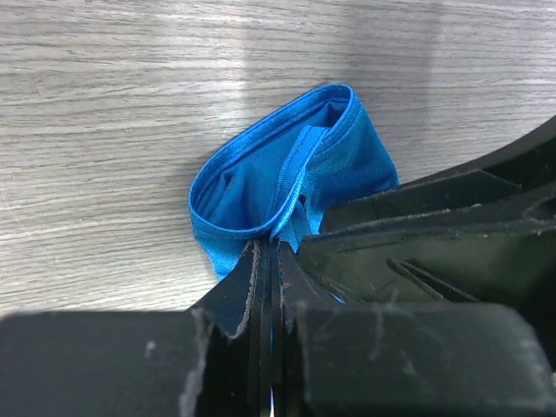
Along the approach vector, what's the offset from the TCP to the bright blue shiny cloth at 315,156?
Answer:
26 millimetres
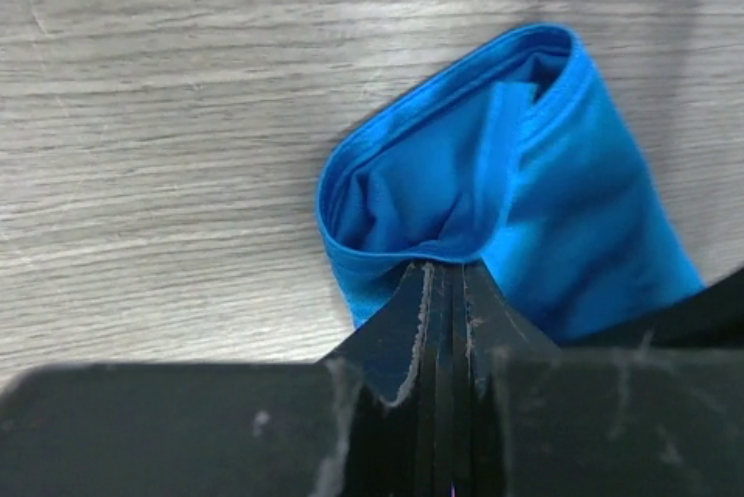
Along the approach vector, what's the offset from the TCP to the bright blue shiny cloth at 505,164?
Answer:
20 millimetres
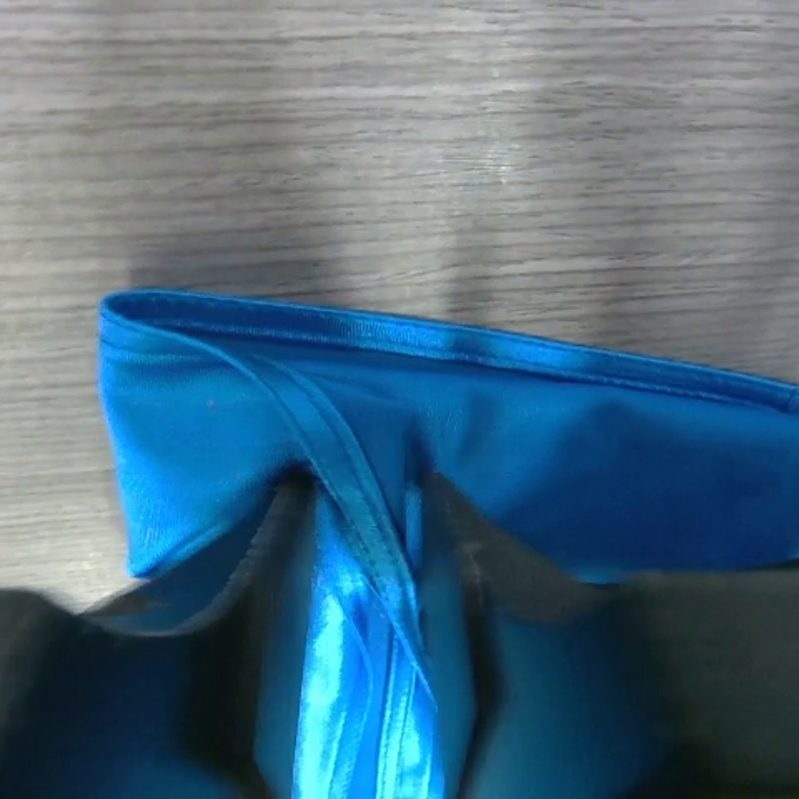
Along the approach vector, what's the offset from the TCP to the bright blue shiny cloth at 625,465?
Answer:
8 millimetres
